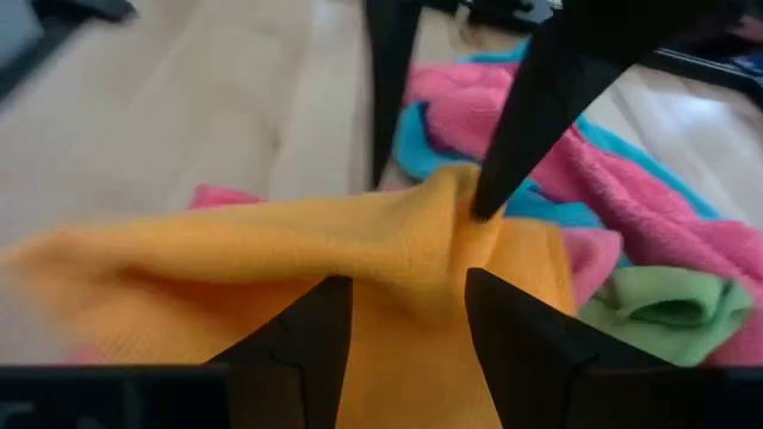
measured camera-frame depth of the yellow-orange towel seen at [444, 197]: 5 inches
